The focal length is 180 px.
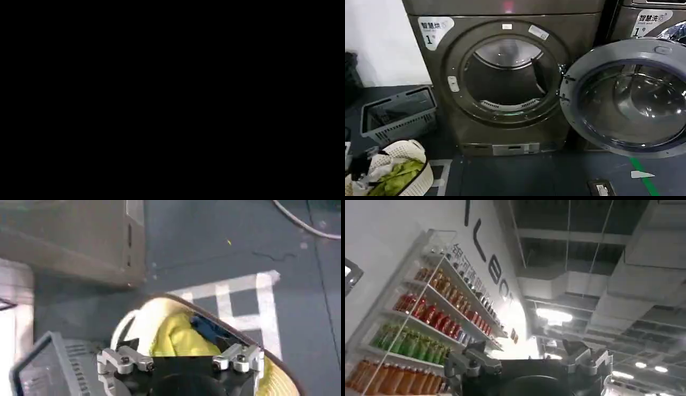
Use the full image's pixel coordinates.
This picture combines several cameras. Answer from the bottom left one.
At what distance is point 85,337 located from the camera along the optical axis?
3.147ft

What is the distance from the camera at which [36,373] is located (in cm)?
65.3

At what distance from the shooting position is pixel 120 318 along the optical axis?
868 mm

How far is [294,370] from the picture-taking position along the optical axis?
56.7 centimetres

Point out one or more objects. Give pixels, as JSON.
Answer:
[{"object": "cream laundry basket", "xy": [160, 320]}, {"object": "grey crate", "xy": [48, 365]}]
